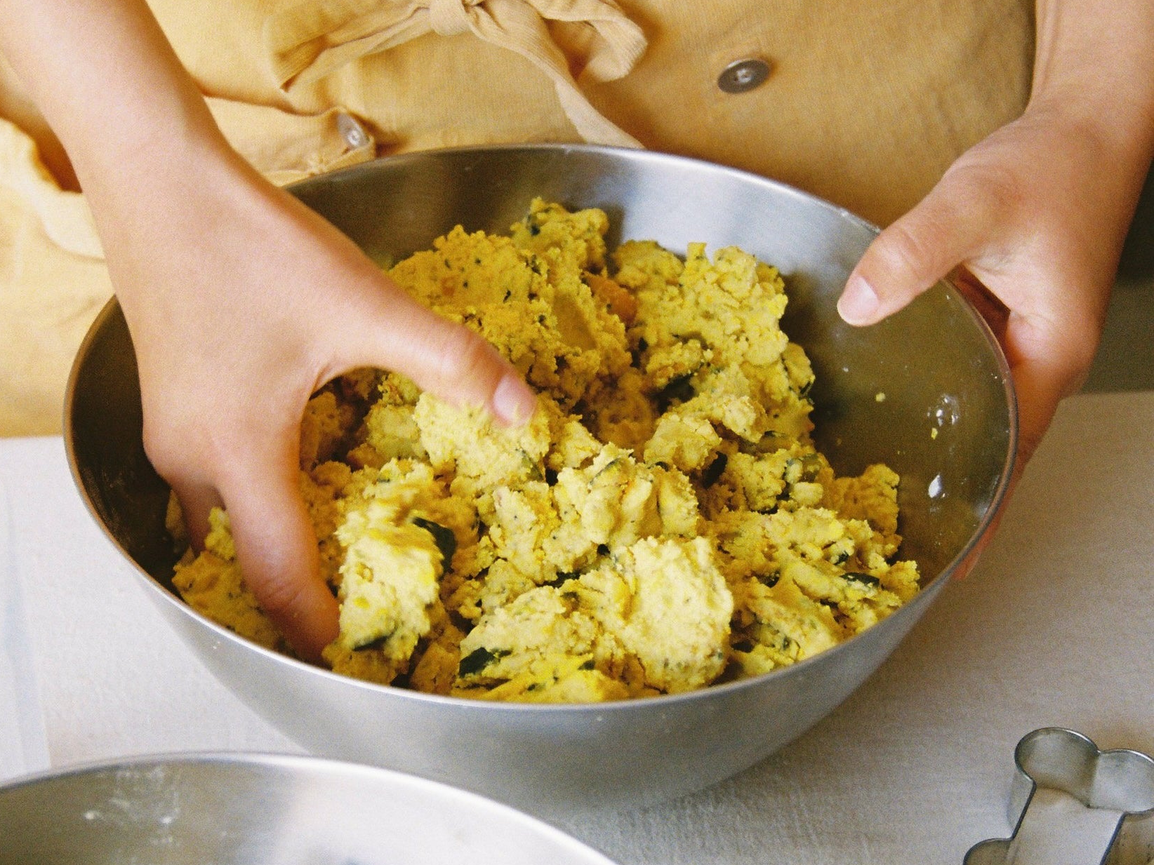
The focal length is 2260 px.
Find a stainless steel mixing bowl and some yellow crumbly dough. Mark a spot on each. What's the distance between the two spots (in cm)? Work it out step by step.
Stainless steel mixing bowl: pixel (858, 417), depth ≈ 79.2 cm
Yellow crumbly dough: pixel (584, 490), depth ≈ 67.1 cm
Difference in the image plane ≈ 10.2 cm
Depth difference = 79.2 - 67.1 = 12.1 cm
Straight-line distance = √(difference in the image plane² + depth difference²) = √(10.2² + 12.1²) = 15.8 cm
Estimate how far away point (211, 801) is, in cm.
58.2
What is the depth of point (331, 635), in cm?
67.6
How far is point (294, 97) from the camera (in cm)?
82.9
